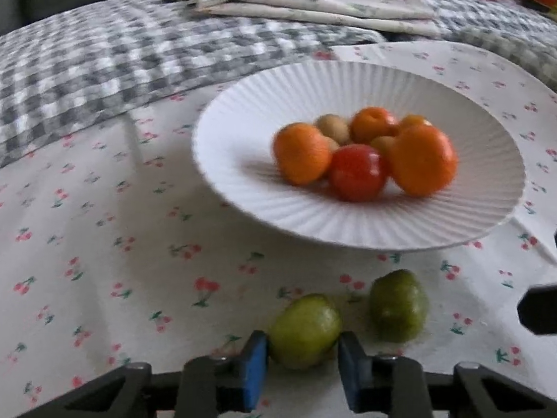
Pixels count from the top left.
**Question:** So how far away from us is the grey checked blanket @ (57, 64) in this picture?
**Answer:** 28.5 centimetres.

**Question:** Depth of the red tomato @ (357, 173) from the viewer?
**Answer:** 21.1 centimetres.

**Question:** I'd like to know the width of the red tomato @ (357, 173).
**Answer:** 3.5 centimetres.

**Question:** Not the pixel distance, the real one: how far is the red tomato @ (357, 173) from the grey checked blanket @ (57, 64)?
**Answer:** 32.3 centimetres.

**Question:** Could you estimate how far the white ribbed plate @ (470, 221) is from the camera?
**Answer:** 18.1 centimetres.

